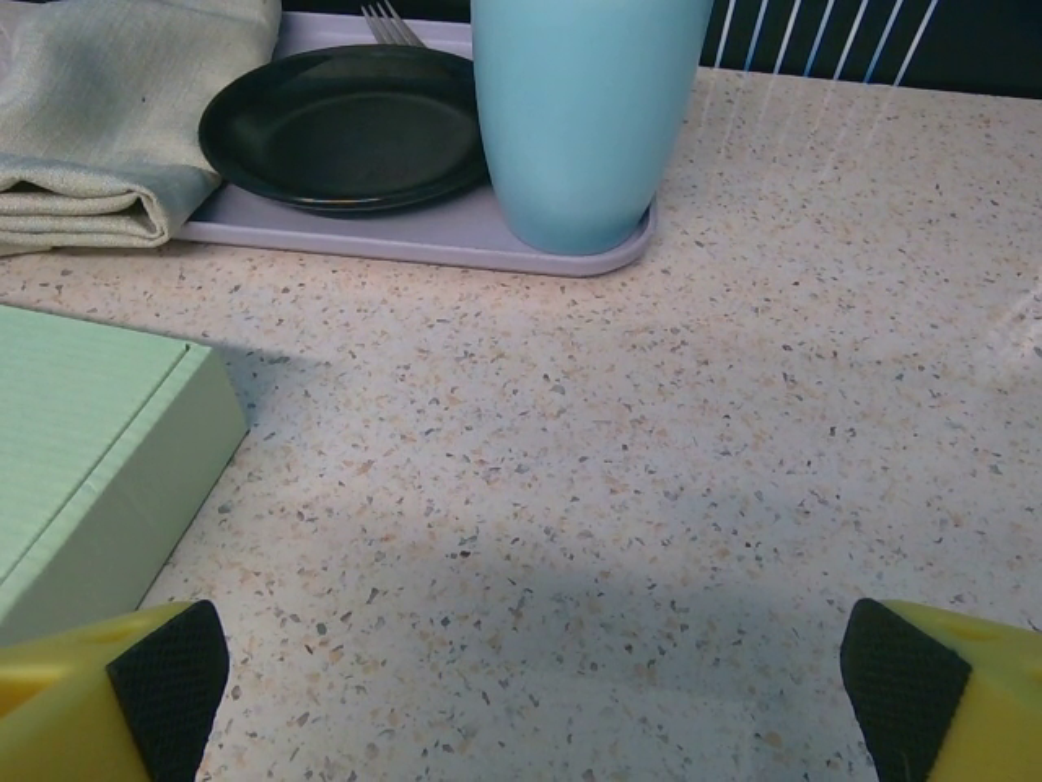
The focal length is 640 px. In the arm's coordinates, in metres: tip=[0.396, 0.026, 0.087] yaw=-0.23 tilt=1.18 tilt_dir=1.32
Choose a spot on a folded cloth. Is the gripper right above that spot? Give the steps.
Folded cloth: at (114, 98)
Spot straight below the gripper: (518, 756)
Offset right in the picture ≈ -0.184 m
Offset up in the picture ≈ 0.255 m
Picture right, in the arm's axes = (cos(yaw), sin(yaw)) = (cos(-0.23), sin(-0.23)) = (0.974, -0.228)
Picture up, in the arm's axes = (-sin(yaw), cos(yaw)) = (0.228, 0.974)
Move = offset right · picture right + offset up · picture up = -0.184 · (0.974, -0.228) + 0.255 · (0.228, 0.974) = (-0.121, 0.290) m
Target = tip + move = (0.396, 0.026) + (-0.121, 0.290) = (0.275, 0.316) m
Distance to move = √((-0.121)² + 0.290²) = 0.314 m
Lined up (within 0.02 m)? 0.314 ≥ 0.02, so no
